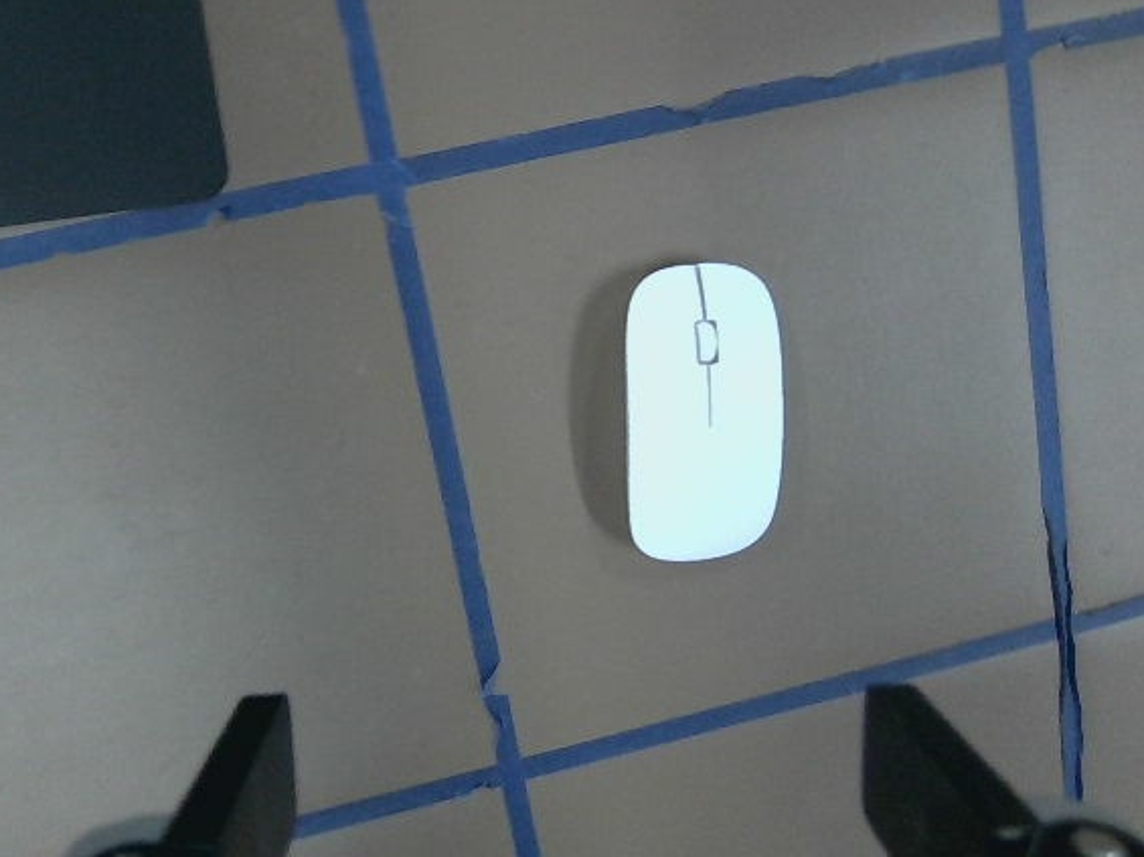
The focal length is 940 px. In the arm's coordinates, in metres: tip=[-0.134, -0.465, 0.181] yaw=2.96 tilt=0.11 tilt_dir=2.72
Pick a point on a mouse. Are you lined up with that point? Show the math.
Mouse: pixel (703, 335)
Where the gripper would land: (481, 469)
Gap right in the image ≈ 0.081 m
Gap up in the image ≈ 0.048 m
Image right, in the arm's axes = (cos(yaw), sin(yaw)) = (cos(2.96), sin(2.96)) = (-0.984, 0.181)
Image up, in the arm's axes = (-sin(yaw), cos(yaw)) = (-0.181, -0.984)
Move = gap right × image right + gap up × image up = 0.081 × (-0.984, 0.181) + 0.048 × (-0.181, -0.984) = (-0.088, -0.033) m
Target = tip + move = (-0.134, -0.465) + (-0.088, -0.033) = (-0.222, -0.498) m
Length of the move = √((-0.088)² + (-0.033)²) = 0.094 m
Lined up (within 0.02 m)? 0.094 ≥ 0.02, so no
